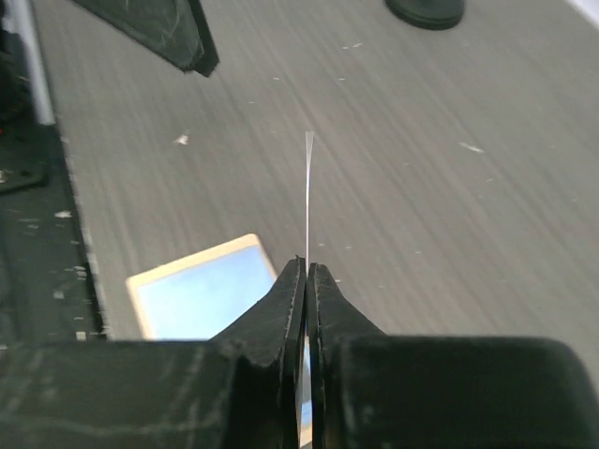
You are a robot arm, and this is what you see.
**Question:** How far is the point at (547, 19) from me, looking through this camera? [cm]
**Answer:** Somewhere near 55.3 centimeters.

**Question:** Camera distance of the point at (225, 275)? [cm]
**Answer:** Somewhere near 31.3 centimeters.

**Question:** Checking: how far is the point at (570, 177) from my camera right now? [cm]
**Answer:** 40.8 centimeters, roughly.

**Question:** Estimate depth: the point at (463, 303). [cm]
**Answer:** About 32.7 centimeters from the camera.

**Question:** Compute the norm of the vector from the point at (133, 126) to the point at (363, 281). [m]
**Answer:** About 0.259 meters, straight-line.

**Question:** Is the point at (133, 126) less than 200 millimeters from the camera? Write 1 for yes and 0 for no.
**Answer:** 0

